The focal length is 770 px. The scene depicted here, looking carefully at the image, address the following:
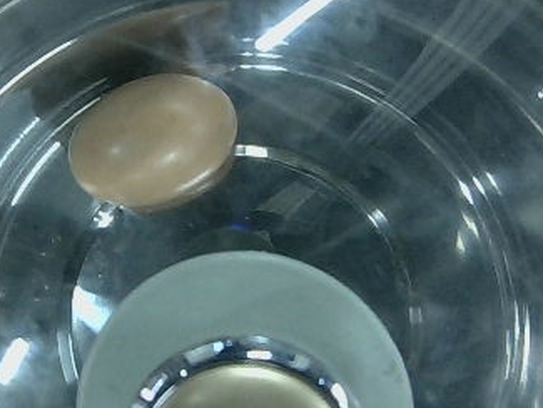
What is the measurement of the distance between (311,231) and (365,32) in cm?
9.1

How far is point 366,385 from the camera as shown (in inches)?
6.05

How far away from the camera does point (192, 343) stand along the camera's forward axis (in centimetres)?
15.1

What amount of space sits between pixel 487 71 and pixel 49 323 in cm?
17.3

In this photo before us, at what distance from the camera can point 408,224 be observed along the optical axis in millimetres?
285

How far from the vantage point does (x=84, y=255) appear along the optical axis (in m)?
0.284

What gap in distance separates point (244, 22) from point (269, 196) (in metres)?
0.081

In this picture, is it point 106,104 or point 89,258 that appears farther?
point 89,258

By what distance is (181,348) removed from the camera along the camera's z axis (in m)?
0.151

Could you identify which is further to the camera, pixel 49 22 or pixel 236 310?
pixel 49 22

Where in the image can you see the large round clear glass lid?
(512, 198)

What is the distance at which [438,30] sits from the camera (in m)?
0.206

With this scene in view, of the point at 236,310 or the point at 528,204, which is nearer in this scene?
the point at 236,310

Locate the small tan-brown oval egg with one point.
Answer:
[151,141]

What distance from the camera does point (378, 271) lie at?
0.959 feet

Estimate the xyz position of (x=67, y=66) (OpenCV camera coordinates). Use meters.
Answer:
(-0.057, -0.039, 0.212)

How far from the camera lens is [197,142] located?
254mm

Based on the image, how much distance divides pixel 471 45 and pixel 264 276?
0.304 ft

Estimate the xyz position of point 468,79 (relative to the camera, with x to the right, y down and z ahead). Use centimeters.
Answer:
(5.3, -3.4, 21.6)
